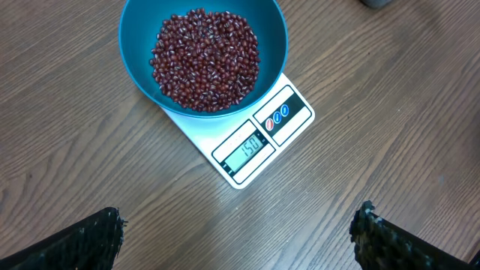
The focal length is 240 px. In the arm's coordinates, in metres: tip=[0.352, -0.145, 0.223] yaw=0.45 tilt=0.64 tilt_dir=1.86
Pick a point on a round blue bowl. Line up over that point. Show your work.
Round blue bowl: pixel (145, 12)
Spot straight below the gripper: (219, 190)
Error right in the image ~ -0.087 m
Error up in the image ~ 0.192 m
Image right, in the arm's axes = (cos(yaw), sin(yaw)) = (cos(0.45), sin(0.45)) = (0.900, 0.435)
Image up, in the arm's axes = (-sin(yaw), cos(yaw)) = (-0.435, 0.900)
Move = error right * image right + error up * image up = -0.087 * (0.900, 0.435) + 0.192 * (-0.435, 0.900) = (-0.162, 0.135) m
New position = tip + move = (0.352, -0.145) + (-0.162, 0.135) = (0.190, -0.010) m
Length of the move = sqrt((-0.162)**2 + 0.135**2) = 0.211 m
Lined up to begin with (within 0.02 m)? 0.211 >= 0.02, so no
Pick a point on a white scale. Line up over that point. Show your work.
White scale: pixel (241, 139)
Spot straight below the gripper: (219, 190)
Error right in the image ~ 0.026 m
Error up in the image ~ 0.065 m
Image right, in the arm's axes = (cos(yaw), sin(yaw)) = (cos(0.45), sin(0.45)) = (0.900, 0.435)
Image up, in the arm's axes = (-sin(yaw), cos(yaw)) = (-0.435, 0.900)
Move = error right * image right + error up * image up = 0.026 * (0.900, 0.435) + 0.065 * (-0.435, 0.900) = (-0.005, 0.070) m
New position = tip + move = (0.352, -0.145) + (-0.005, 0.070) = (0.347, -0.075) m
Length of the move = sqrt((-0.005)**2 + 0.070**2) = 0.070 m
Lined up to begin with (within 0.02 m)? 0.070 >= 0.02, so no
